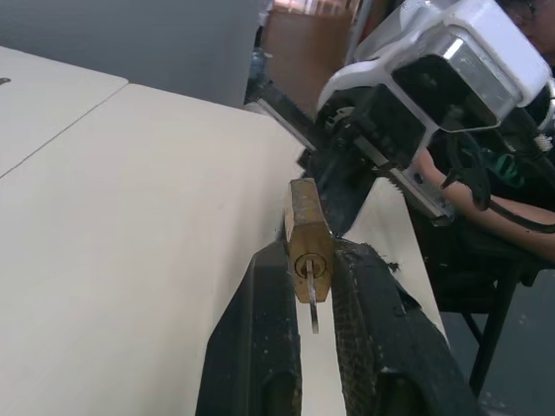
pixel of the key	column 313, row 296
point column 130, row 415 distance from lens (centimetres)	19.6
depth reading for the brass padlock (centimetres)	9.5
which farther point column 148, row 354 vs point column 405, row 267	point column 405, row 267
